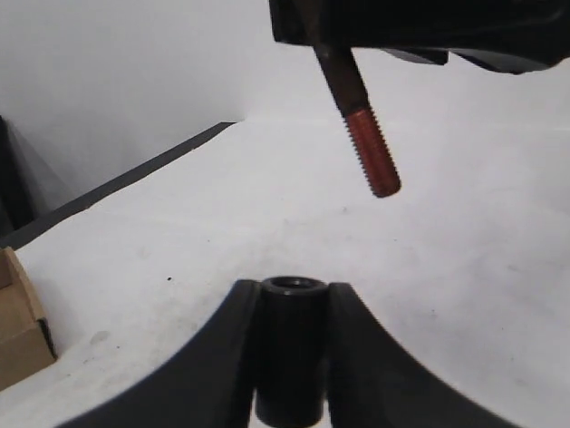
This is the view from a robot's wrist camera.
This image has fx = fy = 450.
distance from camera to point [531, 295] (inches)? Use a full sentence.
Along the camera's viewing axis, point [531, 295] is 13.8 inches out.
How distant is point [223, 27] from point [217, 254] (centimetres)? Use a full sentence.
The estimated distance from point [223, 27] to point [217, 254] is 52.9 centimetres.
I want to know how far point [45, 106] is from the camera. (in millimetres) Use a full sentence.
Relative to the camera, point [45, 106] sits at a depth of 1157 millimetres.
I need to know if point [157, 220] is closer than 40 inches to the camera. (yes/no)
Yes.
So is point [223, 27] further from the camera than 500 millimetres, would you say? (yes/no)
Yes.
